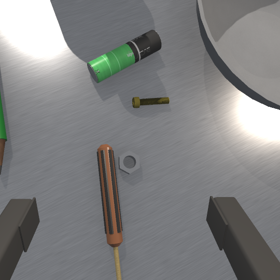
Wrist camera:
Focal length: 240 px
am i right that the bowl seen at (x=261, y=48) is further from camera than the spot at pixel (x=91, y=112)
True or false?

True.

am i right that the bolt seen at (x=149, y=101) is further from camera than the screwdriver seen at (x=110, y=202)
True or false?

True.

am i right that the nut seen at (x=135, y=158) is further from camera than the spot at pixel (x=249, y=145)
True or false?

False.

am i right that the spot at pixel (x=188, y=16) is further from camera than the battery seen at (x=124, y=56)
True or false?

True.

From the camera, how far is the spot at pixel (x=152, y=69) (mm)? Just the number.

221

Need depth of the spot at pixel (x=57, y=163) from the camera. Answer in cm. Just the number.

19.0

